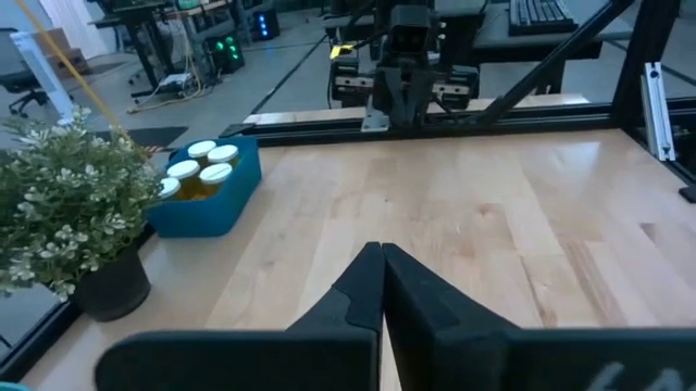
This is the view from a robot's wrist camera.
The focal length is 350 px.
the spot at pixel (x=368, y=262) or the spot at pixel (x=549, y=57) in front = spot at pixel (x=368, y=262)
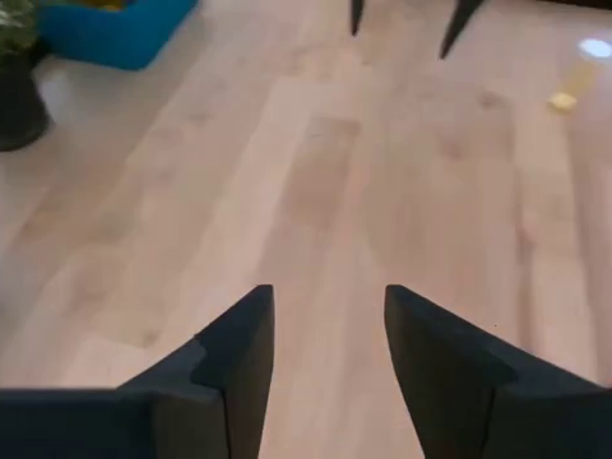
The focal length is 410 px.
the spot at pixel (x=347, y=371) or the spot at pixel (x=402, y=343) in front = spot at pixel (x=402, y=343)
